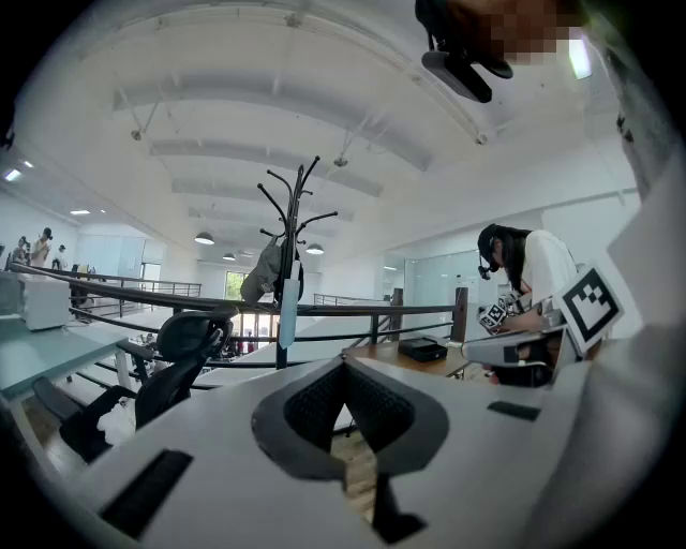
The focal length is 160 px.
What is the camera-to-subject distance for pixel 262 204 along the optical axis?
4156mm

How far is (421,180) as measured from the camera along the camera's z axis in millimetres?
2842

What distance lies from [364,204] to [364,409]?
15.909ft

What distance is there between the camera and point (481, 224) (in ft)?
6.235

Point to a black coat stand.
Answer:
(291,209)

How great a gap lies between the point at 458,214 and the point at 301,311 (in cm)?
268.7

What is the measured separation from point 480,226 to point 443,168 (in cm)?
135.1

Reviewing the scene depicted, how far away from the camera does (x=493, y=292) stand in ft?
10.134

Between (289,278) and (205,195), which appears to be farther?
(205,195)

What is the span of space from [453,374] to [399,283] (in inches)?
161.22

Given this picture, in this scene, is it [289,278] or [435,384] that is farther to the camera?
[289,278]

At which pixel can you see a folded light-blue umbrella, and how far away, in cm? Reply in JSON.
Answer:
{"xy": [288, 311], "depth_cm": 60.3}

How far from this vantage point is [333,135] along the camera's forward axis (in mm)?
2345

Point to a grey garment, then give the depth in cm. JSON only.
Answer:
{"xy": [263, 277], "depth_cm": 61.7}

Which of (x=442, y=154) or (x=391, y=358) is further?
(x=442, y=154)

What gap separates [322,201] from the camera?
4304 millimetres

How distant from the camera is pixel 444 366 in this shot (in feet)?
2.597

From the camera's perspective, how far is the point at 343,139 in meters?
2.419

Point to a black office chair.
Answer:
(189, 341)

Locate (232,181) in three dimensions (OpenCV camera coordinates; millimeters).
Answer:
(-2790, -2397, 3272)

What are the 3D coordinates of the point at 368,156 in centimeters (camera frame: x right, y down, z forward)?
(49.3, -235.0, 270.5)
